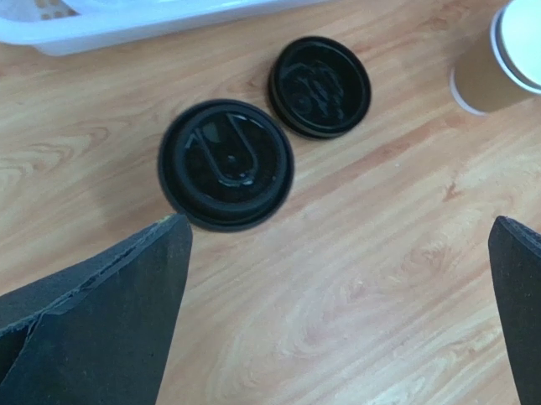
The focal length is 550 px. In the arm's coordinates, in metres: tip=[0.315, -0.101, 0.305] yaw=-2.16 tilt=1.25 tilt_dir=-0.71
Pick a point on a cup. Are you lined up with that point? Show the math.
Cup: pixel (519, 64)
Where the gripper would land if lowered vertically: (211, 315)
Gap right in the image ≈ 0.225 m
Gap up in the image ≈ 0.206 m
Image right, in the arm's axes = (cos(yaw), sin(yaw)) = (cos(-2.16), sin(-2.16)) = (-0.556, -0.831)
Image up, in the arm's axes = (-sin(yaw), cos(yaw)) = (0.831, -0.556)
Move = gap right · image right + gap up · image up = 0.225 · (-0.556, -0.831) + 0.206 · (0.831, -0.556) = (0.046, -0.302) m
Goal = tip + move = (0.315, -0.101) + (0.046, -0.302) = (0.361, -0.403) m
Length of the move = √(0.046² + (-0.302)²) = 0.305 m
Lined up (within 0.02 m)? 0.305 ≥ 0.02, so no
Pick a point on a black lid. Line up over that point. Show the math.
Black lid: pixel (224, 149)
Where the gripper would land if lowered vertically: (211, 315)
Gap right in the image ≈ -0.012 m (as if seen from straight overhead; perspective puts the point's pixel right of the landing spot)
Gap up in the image ≈ 0.094 m
Image right, in the arm's axes = (cos(yaw), sin(yaw)) = (cos(-2.16), sin(-2.16)) = (-0.556, -0.831)
Image up, in the arm's axes = (-sin(yaw), cos(yaw)) = (0.831, -0.556)
Move = gap right · image right + gap up · image up = -0.012 · (-0.556, -0.831) + 0.094 · (0.831, -0.556) = (0.085, -0.042) m
Goal = tip + move = (0.315, -0.101) + (0.085, -0.042) = (0.400, -0.143) m
Length of the move = √(0.085² + (-0.042)²) = 0.095 m
Lined up before moving (within 0.02 m)? 0.095 ≥ 0.02, so no
